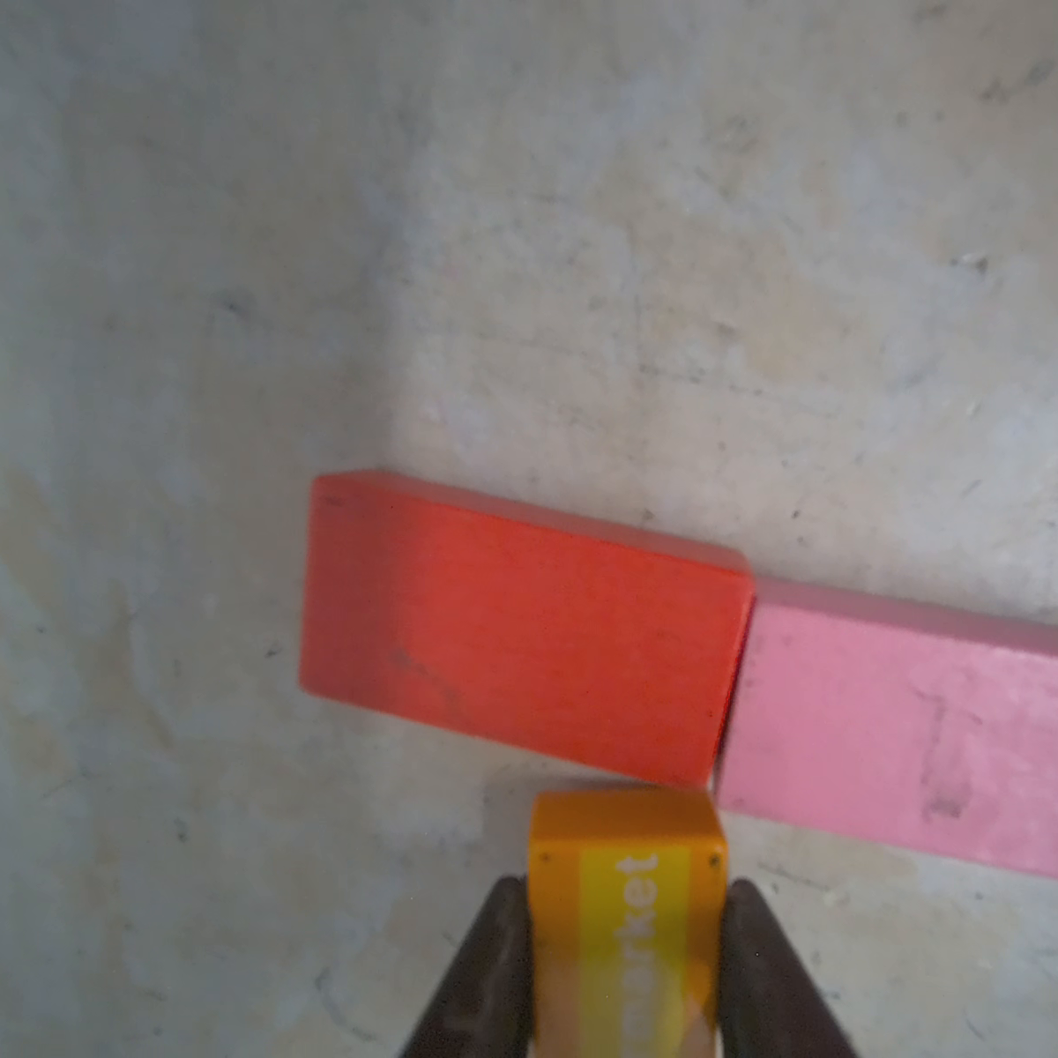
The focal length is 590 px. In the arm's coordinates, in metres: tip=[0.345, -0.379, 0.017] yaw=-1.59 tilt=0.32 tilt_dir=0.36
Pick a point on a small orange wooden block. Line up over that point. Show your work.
Small orange wooden block: pixel (625, 852)
Going straight down, the gripper lands at: (604, 889)
Offset right in the picture ≈ 0.005 m
Offset up in the picture ≈ 0.015 m
Picture right, in the arm's axes = (cos(yaw), sin(yaw)) = (cos(-1.59), sin(-1.59)) = (-0.019, -1.000)
Picture up, in the arm's axes = (-sin(yaw), cos(yaw)) = (1.000, -0.019)
Move = offset right · picture right + offset up · picture up = 0.005 · (-0.019, -1.000) + 0.015 · (1.000, -0.019) = (0.015, -0.005) m
New position = tip + move = (0.345, -0.379) + (0.015, -0.005) = (0.360, -0.384) m
Length of the move = √(0.015² + (-0.005)²) = 0.016 m
Lined up before the move (within 0.02 m)? 0.016 < 0.02, so yes
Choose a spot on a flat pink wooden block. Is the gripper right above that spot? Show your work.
Flat pink wooden block: pixel (978, 741)
Going straight down, the gripper lands at: (604, 889)
Offset right in the picture ≈ 0.047 m
Offset up in the picture ≈ 0.032 m
Picture right, in the arm's axes = (cos(yaw), sin(yaw)) = (cos(-1.59), sin(-1.59)) = (-0.019, -1.000)
Picture up, in the arm's axes = (-sin(yaw), cos(yaw)) = (1.000, -0.019)
Move = offset right · picture right + offset up · picture up = 0.047 · (-0.019, -1.000) + 0.032 · (1.000, -0.019) = (0.031, -0.048) m
New position = tip + move = (0.345, -0.379) + (0.031, -0.048) = (0.376, -0.427) m
Length of the move = √(0.031² + (-0.048)²) = 0.057 m
Lined up (within 0.02 m)? 0.057 ≥ 0.02, so no
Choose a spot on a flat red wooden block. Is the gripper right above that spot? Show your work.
Flat red wooden block: pixel (519, 631)
Going straight down, the gripper lands at: (604, 889)
Offset right in the picture ≈ -0.009 m
Offset up in the picture ≈ 0.044 m
Picture right, in the arm's axes = (cos(yaw), sin(yaw)) = (cos(-1.59), sin(-1.59)) = (-0.019, -1.000)
Picture up, in the arm's axes = (-sin(yaw), cos(yaw)) = (1.000, -0.019)
Move = offset right · picture right + offset up · picture up = -0.009 · (-0.019, -1.000) + 0.044 · (1.000, -0.019) = (0.044, 0.008) m
New position = tip + move = (0.345, -0.379) + (0.044, 0.008) = (0.389, -0.371) m
Length of the move = √(0.044² + 0.008²) = 0.045 m
Lined up (within 0.02 m)? 0.045 ≥ 0.02, so no
